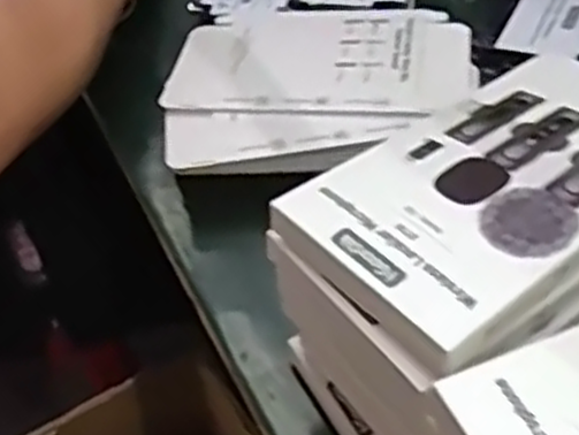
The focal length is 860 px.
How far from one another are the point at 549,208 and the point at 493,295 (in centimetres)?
4.8

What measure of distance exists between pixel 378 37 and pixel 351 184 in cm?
26.0

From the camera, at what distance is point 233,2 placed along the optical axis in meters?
0.683

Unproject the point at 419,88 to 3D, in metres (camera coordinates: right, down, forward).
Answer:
(0.083, -0.083, 0.554)

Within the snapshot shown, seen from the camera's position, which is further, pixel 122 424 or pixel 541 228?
pixel 122 424

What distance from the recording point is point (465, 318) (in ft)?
0.997

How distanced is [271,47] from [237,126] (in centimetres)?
8.1

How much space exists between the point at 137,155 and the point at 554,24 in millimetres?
303

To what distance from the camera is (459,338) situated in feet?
0.982

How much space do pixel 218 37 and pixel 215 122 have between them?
0.101 metres

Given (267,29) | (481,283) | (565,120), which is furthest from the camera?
(267,29)

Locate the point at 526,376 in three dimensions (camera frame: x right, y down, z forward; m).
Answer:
(0.080, 0.054, 0.293)

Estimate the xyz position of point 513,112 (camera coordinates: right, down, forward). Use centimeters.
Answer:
(10.0, -4.7, 38.5)

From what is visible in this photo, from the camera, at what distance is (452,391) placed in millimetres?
291

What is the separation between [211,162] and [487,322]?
10.12 inches

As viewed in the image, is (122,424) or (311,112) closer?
(311,112)

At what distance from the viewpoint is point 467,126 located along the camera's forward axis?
38.2 cm

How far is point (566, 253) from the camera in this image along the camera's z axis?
32.0 cm

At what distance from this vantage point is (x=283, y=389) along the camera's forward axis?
0.458 meters

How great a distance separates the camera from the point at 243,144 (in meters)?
0.534

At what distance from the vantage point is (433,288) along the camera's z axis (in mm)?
314

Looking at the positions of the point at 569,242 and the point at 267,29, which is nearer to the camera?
the point at 569,242

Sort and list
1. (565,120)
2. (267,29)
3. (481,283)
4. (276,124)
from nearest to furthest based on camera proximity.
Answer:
(481,283) → (565,120) → (276,124) → (267,29)
